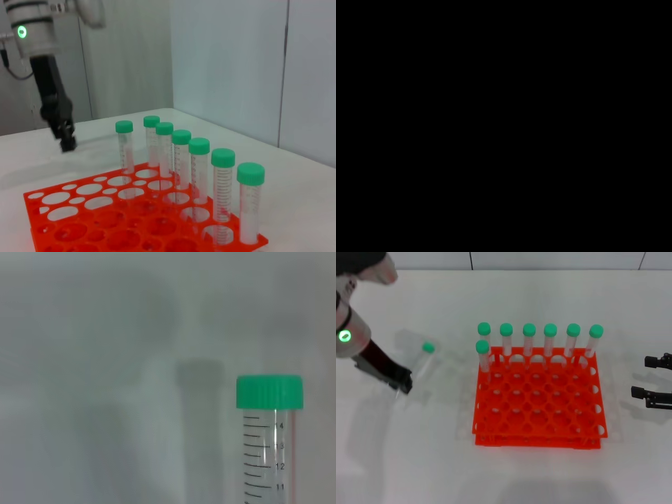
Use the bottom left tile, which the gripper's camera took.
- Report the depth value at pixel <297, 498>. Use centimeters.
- roughly 24.5 cm
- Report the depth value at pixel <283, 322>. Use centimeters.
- roughly 25.4 cm
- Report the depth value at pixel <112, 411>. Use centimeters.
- roughly 23.6 cm
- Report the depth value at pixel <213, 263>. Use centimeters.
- roughly 25.2 cm
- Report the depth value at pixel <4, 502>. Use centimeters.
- roughly 22.4 cm
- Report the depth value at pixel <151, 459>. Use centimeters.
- roughly 23.7 cm
